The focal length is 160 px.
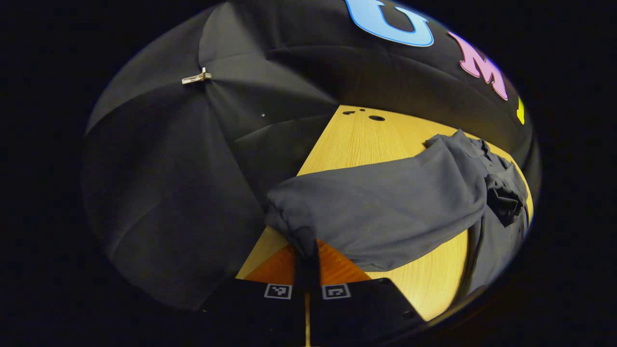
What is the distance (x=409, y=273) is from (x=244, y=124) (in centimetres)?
57.3

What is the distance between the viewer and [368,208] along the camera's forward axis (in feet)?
0.544

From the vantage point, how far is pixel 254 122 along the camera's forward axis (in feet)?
1.551

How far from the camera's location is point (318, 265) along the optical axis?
9.3cm

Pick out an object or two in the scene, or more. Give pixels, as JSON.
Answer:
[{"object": "cuff", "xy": [294, 226]}]

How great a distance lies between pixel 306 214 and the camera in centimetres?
16.3

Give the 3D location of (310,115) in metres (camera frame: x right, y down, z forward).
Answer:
(0.004, -0.250, 0.519)

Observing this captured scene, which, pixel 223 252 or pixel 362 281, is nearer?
pixel 362 281

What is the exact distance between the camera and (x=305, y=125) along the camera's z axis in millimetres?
529

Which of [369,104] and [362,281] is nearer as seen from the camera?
[362,281]

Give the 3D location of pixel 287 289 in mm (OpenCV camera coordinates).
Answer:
(-11, 68, 60)

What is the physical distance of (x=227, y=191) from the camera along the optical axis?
47.3 centimetres

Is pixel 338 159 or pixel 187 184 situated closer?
pixel 338 159

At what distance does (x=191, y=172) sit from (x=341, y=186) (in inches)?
16.72

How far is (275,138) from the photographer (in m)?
0.526

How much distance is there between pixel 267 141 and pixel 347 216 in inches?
17.68

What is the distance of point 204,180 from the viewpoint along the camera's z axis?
402 mm

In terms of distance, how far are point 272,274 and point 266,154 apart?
0.506 metres
